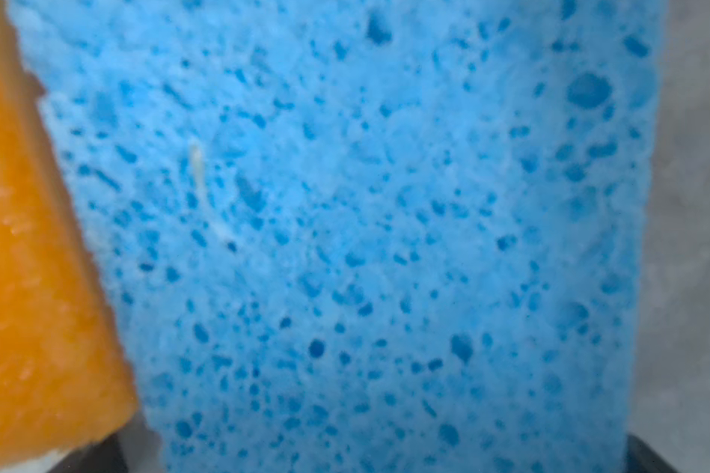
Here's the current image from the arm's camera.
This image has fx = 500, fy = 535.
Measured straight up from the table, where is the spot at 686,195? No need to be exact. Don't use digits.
zero inches
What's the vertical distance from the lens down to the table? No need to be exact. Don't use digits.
three inches
